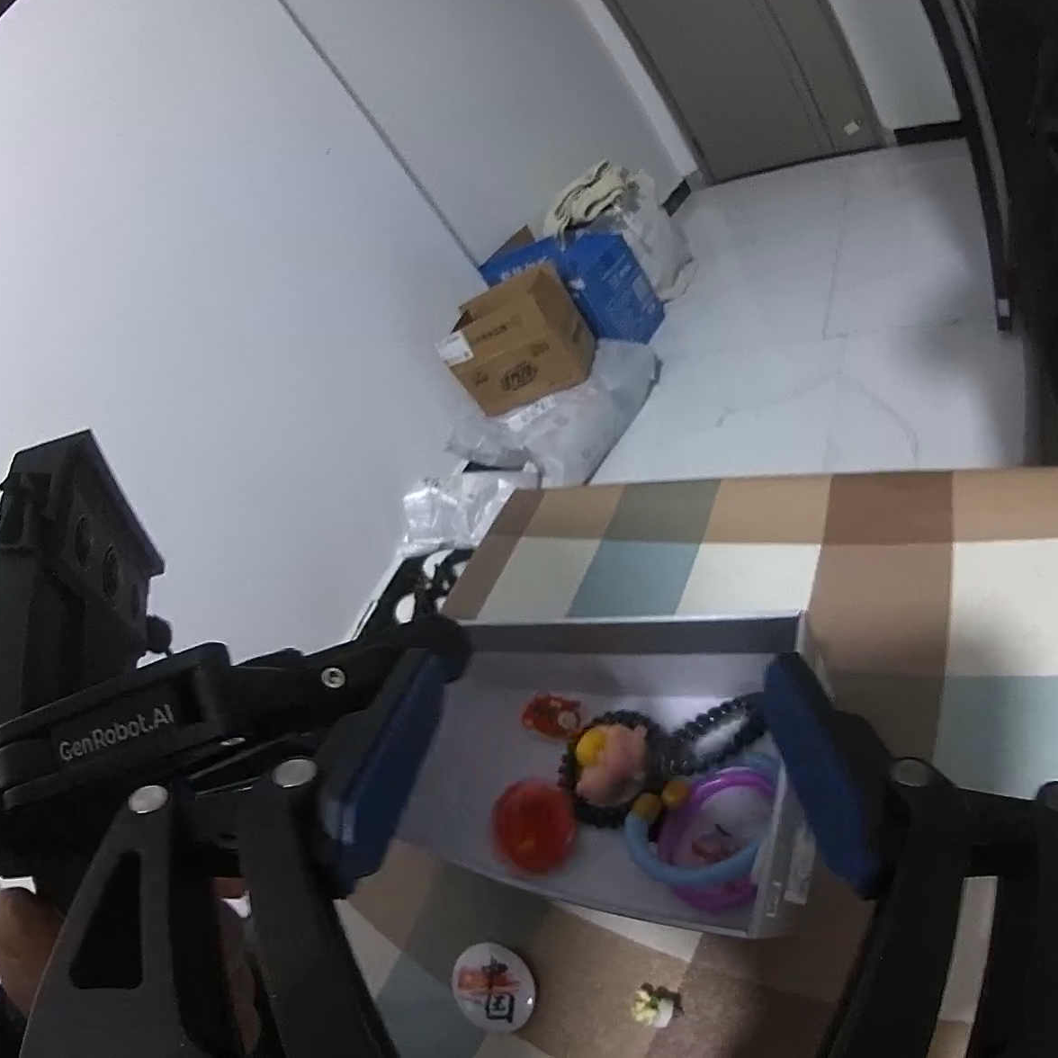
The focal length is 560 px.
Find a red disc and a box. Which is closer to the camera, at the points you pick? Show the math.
Red disc: at (533, 824), depth ≈ 20.6 cm
Box: at (518, 345), depth ≈ 105.9 cm
Comparison: 20.6 < 105.9
Closer: red disc
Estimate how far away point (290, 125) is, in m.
0.805
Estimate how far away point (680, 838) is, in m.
0.171
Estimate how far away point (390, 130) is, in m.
1.007
